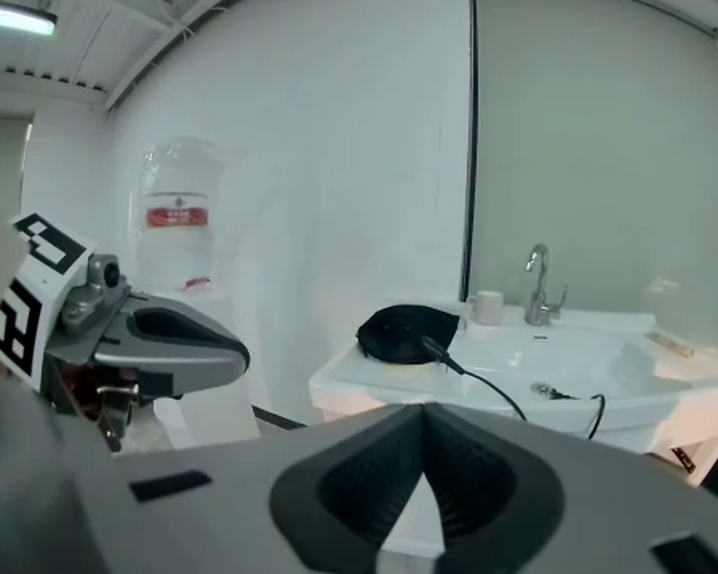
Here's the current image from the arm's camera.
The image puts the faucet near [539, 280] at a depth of 0.593 m.
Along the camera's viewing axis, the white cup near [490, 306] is 0.636 m out.
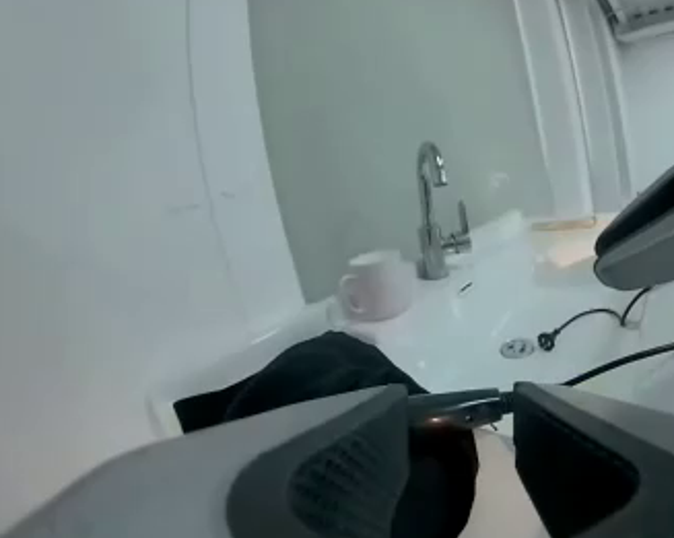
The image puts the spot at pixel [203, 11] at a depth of 0.393 m.
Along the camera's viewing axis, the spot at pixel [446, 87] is 0.892 m out.
